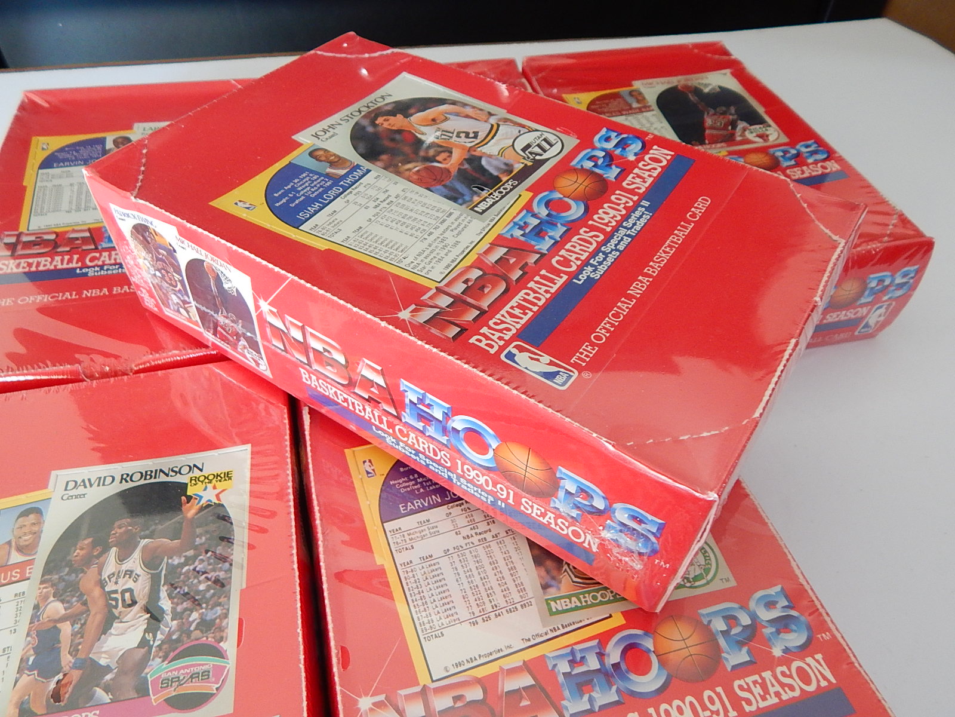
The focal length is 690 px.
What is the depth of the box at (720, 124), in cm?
41.4
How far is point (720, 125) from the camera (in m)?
0.382
